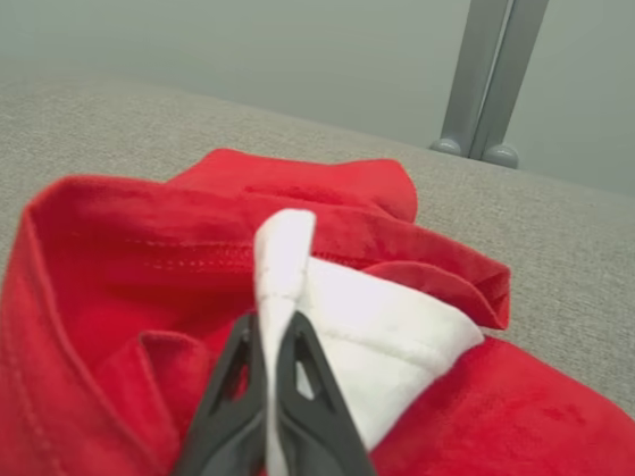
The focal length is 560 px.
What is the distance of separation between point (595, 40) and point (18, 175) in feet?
1.76

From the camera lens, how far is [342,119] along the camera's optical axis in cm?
69.9

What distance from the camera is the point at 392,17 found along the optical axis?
24.52 inches

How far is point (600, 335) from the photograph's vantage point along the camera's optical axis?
0.24 meters

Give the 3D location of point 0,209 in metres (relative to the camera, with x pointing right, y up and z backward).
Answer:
(-0.165, 0.015, -0.278)

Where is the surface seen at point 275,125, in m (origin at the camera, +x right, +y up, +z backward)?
(-0.029, 0.076, -0.386)

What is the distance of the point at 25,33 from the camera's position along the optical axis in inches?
31.00

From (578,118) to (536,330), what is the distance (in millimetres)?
453

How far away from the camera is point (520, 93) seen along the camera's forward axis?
0.63 m

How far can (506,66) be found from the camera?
2.037ft

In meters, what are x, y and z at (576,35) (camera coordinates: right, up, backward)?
(0.248, 0.194, -0.586)

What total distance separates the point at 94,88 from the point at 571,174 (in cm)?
50.8

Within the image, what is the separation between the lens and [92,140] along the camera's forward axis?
34.5 cm

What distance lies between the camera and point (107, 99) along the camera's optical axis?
0.40 m

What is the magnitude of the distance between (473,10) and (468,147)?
146mm

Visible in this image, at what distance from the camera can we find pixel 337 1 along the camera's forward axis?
63.1 cm

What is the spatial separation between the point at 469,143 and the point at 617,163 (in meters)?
0.15

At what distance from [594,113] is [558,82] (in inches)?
1.92
